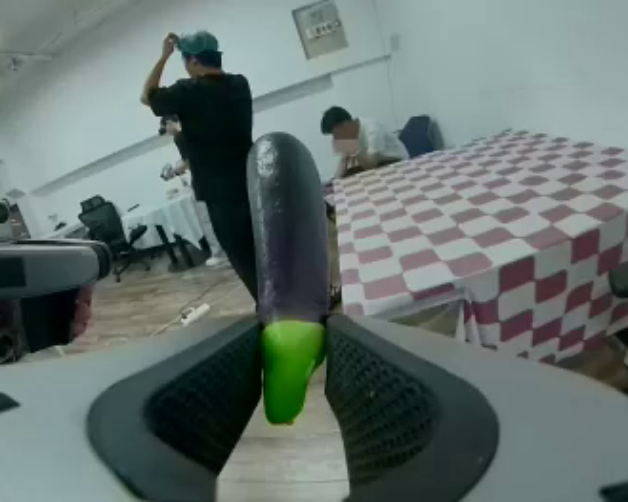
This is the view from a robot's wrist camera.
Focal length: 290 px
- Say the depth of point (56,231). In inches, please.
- Roughly 139.2 inches
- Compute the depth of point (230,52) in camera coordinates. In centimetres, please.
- Roughly 233.9 centimetres
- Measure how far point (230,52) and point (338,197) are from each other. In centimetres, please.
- Roughly 226.0 centimetres
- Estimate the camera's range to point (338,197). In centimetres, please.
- Roughly 122.4 centimetres
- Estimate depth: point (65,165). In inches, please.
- Roughly 121.2 inches
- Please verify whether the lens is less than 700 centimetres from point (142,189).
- Yes
